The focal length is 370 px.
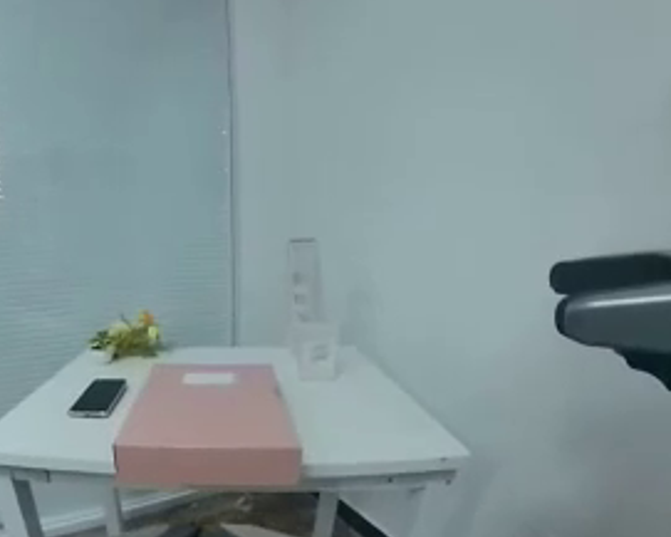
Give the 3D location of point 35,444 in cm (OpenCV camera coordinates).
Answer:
(-44.1, 26.0, 39.7)

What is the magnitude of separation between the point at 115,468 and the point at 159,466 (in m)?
0.062

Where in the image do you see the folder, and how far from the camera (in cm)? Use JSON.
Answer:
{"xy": [206, 419], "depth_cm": 46.4}

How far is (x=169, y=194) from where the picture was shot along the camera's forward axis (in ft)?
3.925

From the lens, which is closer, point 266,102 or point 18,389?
point 18,389

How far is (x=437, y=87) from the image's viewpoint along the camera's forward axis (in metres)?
1.079

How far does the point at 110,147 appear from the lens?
105.5cm

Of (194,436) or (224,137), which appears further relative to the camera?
(224,137)

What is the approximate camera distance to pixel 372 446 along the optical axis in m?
0.552

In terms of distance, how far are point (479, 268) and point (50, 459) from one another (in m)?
1.018

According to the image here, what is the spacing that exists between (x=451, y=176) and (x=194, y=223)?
82.0 centimetres

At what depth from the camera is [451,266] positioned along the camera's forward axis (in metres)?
1.054

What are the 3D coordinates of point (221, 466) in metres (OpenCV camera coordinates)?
(-0.129, 0.244, 0.403)

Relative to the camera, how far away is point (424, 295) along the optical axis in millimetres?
1112

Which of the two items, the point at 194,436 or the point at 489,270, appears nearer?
the point at 194,436

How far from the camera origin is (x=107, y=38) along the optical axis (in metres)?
1.041

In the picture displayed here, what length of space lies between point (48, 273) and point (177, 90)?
775mm

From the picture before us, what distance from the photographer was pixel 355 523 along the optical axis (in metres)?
1.207
